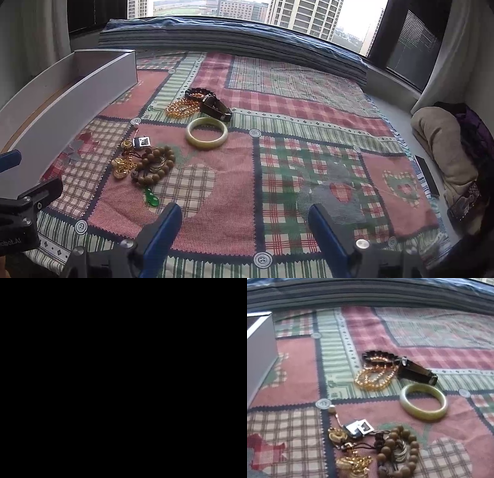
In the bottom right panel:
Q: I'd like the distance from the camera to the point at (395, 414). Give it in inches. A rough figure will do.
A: 13in.
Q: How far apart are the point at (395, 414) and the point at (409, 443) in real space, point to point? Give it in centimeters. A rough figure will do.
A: 6cm.
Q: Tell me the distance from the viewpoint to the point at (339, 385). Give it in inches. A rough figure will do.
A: 15in.
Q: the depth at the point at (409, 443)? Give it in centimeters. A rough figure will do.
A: 29cm.
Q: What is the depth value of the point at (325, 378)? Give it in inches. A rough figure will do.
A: 15in.
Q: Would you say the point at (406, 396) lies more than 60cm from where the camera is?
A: No.
